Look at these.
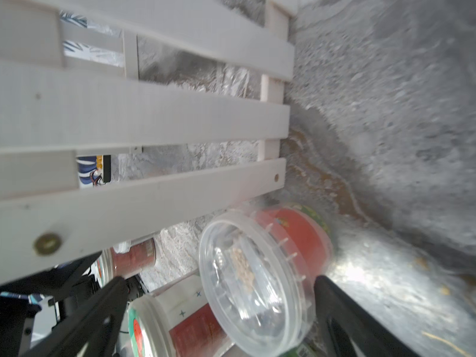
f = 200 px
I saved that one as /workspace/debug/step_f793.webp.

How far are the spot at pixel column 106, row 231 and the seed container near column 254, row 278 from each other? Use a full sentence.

The seed container near column 254, row 278 lies at a distance from the spot at pixel column 106, row 231 of about 7 cm.

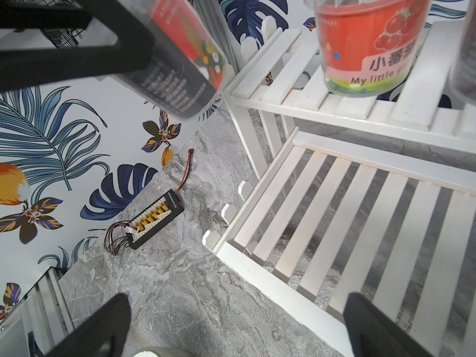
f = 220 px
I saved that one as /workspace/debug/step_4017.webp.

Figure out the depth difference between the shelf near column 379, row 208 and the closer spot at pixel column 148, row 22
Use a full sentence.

Relative to the camera, the shelf near column 379, row 208 is deeper than the spot at pixel column 148, row 22 by 15 cm.

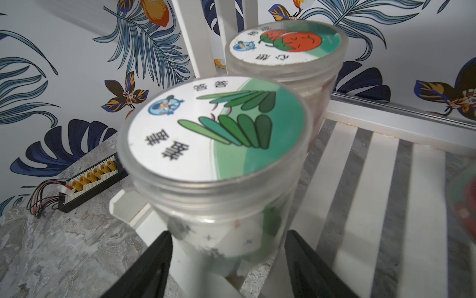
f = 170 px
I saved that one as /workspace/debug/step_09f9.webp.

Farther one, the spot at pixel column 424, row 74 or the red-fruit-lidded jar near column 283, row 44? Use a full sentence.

When the spot at pixel column 424, row 74 and the red-fruit-lidded jar near column 283, row 44 are compared by camera distance, the farther is the spot at pixel column 424, row 74.

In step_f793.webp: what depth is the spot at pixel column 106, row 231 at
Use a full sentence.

Along the camera's viewing axis, the spot at pixel column 106, row 231 is 7 cm out.

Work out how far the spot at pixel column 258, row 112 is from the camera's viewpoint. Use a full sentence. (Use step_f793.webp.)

The image puts the spot at pixel column 258, row 112 at a depth of 12 cm.

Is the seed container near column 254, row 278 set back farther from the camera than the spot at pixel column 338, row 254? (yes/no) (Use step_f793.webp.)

no

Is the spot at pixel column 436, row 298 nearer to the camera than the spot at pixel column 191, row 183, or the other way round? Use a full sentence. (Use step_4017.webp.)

Comparing the spot at pixel column 191, row 183 and the spot at pixel column 436, row 298, the smaller distance from the camera belongs to the spot at pixel column 436, row 298.

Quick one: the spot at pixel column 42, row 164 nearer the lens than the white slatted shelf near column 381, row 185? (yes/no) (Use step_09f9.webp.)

no

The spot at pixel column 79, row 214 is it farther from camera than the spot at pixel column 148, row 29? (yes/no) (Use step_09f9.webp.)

no

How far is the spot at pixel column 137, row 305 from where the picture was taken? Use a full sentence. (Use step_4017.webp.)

The camera is separated from the spot at pixel column 137, row 305 by 42 cm.

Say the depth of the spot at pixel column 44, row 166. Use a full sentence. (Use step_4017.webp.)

From where the picture was taken, the spot at pixel column 44, row 166 is about 49 cm away.

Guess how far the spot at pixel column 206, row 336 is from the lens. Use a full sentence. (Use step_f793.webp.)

The camera is separated from the spot at pixel column 206, row 336 by 19 cm.

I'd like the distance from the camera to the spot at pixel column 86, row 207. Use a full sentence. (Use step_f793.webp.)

The range from the camera to the spot at pixel column 86, row 207 is 6 cm.

